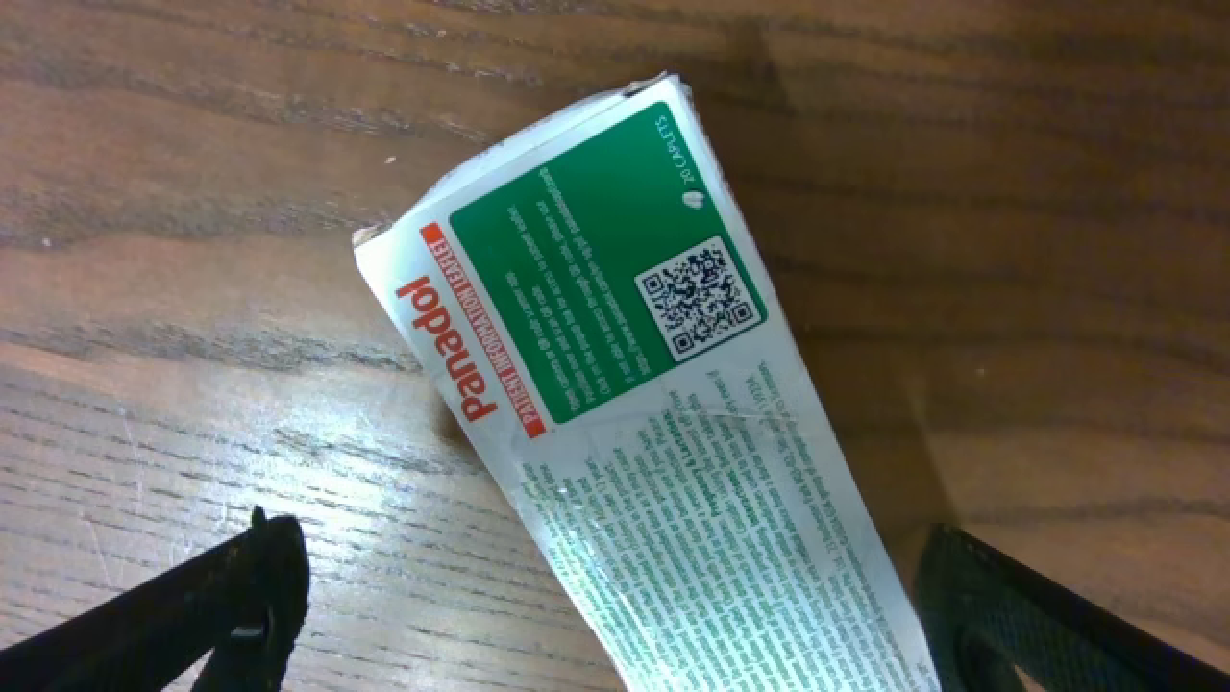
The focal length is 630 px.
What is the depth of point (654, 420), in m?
0.089
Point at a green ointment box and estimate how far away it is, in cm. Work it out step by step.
Location: (569, 281)
Edge pixels: (512, 501), (805, 375)
Size in pixels = sqrt((805 - 512)^2 + (501 - 375)^2) = 319 px
Physical size: about 4.6 cm
Depth = focal length * physical size / size in pixels = 630 * 4.6 / 319 = 9.1 cm
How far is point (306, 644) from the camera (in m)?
0.134
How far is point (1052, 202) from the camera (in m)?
0.109
